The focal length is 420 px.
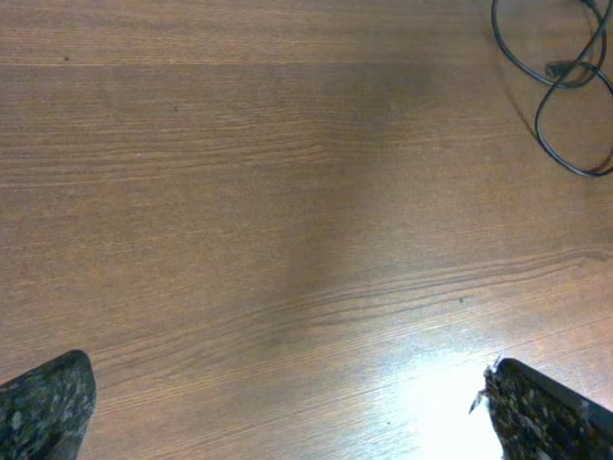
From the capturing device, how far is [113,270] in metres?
0.342

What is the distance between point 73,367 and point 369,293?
0.358 meters

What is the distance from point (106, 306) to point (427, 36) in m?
0.457

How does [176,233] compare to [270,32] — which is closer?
[176,233]

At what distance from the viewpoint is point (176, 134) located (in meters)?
0.376

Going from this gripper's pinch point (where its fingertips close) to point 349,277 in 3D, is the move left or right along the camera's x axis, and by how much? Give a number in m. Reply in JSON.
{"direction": "right", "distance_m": 0.045}

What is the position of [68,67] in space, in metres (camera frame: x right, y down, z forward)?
(-0.205, -0.140, 0.352)

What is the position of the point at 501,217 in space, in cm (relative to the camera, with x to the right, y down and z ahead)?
(23.3, -1.5, 49.8)

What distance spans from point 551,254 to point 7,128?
1.938 feet

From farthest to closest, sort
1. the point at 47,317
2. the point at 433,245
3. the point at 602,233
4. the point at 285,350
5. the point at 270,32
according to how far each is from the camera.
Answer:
the point at 602,233 → the point at 433,245 → the point at 270,32 → the point at 285,350 → the point at 47,317

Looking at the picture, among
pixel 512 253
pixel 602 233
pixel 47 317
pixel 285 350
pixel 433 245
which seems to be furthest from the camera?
pixel 602 233

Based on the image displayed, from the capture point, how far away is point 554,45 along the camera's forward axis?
57.9 cm

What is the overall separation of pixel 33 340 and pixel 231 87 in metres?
0.277

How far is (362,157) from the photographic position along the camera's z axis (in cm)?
44.2

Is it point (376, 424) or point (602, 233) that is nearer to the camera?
point (376, 424)

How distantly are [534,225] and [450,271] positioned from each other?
0.475 ft

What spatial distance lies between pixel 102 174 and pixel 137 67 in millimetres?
105

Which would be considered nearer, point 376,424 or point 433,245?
point 376,424

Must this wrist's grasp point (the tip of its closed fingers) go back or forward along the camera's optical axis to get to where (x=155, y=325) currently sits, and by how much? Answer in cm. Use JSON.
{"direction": "forward", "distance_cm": 25.2}

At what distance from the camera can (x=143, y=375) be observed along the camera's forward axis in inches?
13.35

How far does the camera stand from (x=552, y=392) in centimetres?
7.7

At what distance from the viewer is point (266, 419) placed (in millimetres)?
368

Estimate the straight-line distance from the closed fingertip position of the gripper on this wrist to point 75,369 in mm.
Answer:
47

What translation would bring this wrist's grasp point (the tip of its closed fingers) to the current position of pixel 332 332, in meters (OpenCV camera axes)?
(0.027, 0.066, 0.307)

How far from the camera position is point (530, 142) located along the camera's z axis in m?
0.535

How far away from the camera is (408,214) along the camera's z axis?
452 millimetres

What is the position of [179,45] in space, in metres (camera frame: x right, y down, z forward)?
(-0.120, -0.174, 0.389)
